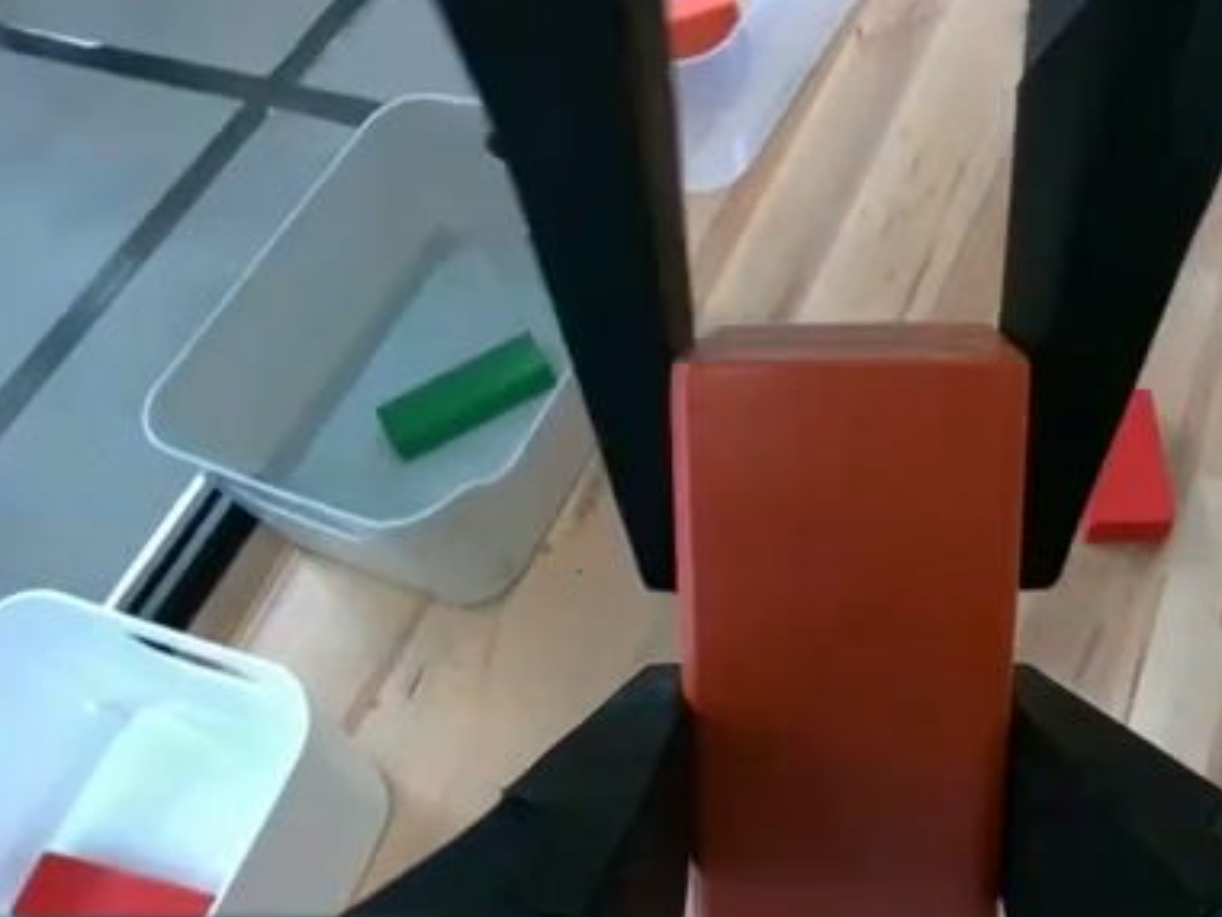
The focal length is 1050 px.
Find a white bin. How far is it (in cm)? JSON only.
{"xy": [390, 284], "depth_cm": 48.5}
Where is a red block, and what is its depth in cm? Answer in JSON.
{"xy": [1127, 516], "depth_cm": 38.2}
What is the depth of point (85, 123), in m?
2.087
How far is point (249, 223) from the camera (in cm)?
186.3
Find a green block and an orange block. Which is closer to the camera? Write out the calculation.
Green block: pixel (490, 384), depth ≈ 45.2 cm
Orange block: pixel (847, 423), depth ≈ 8.5 cm
Depths: 8.5 < 45.2
Closer to the camera: orange block
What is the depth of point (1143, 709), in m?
0.357
